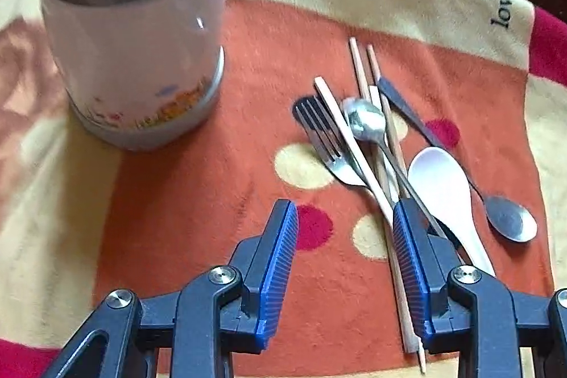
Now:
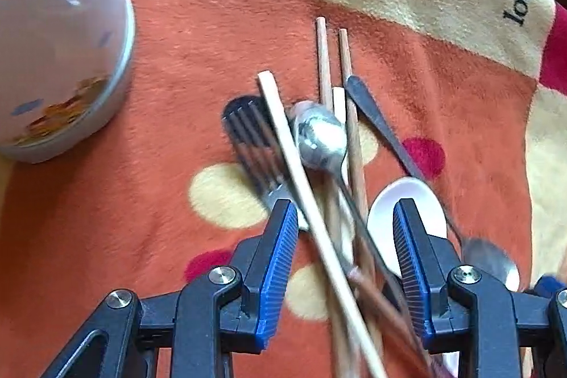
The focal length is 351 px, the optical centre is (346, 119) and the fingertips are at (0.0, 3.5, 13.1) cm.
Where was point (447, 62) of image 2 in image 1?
[451, 63]
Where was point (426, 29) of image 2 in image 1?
[431, 39]
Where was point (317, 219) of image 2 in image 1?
[372, 178]
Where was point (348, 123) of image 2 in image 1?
[384, 111]
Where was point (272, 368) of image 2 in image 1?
[344, 302]
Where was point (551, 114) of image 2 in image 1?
[545, 98]
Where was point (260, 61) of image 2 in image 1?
[313, 71]
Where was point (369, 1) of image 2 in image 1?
[386, 22]
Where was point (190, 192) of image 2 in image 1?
[274, 164]
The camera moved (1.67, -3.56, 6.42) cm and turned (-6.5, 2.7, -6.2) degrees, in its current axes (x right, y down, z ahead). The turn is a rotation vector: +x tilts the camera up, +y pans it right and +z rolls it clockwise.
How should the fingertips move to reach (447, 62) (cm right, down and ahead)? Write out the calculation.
Match in image 1: (451, 63)
Lens distortion: small
Without the rotation = (451, 63) rotated by (6.5, -2.7, 6.2) degrees = (443, 33)
Disparity in y = 33 - 62 = -29 px
Pixels from centre = 33 - 119 = -86 px
Depth = (focal length × move down - pixels from centre × move ahead) / disparity = (351 × (-3.56) - (-86) × 6.42) / (-29) = (-1249.56 - (-552.12)) / (-29) = -697.44 / (-29) = 24.0 cm
Right of the camera ≈ 7.2 cm
Down from the camera ≈ -4.0 cm
Offset = (right, down, depth) - fingertips = (7.2, -4.0, 24.0) - (0.0, 3.5, 13.1) = (7.2, -7.5, 10.9) cm
If I closed now, would that point be between the fingertips? no
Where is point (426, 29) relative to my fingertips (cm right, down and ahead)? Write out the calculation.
Match in image 1: (431, 39)
Lens distortion: small
Without the rotation = (431, 39) rotated by (6.5, -2.7, 6.2) degrees = (427, 6)
Disparity in y = 6 - 29 = -23 px
Pixels from centre = 6 - 119 = -113 px
Depth = (focal length × move down - pixels from centre × move ahead) / disparity = (351 × (-3.56) - (-113) × 6.42) / (-23) = (-1249.56 - (-725.46)) / (-23) = -524.1 / (-23) = 22.8 cm
Right of the camera ≈ 5.4 cm
Down from the camera ≈ -6.1 cm
Offset = (right, down, depth) - fingertips = (5.4, -6.1, 22.8) - (0.0, 3.5, 13.1) = (5.4, -9.6, 9.7) cm
If I closed now, would that point be between the fingertips? no
